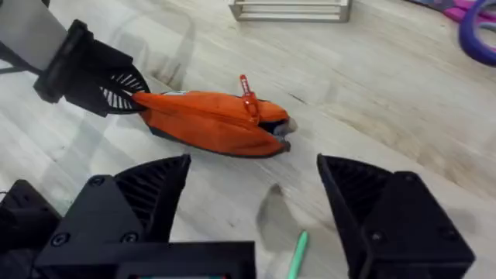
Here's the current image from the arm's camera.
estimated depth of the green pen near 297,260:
373 mm
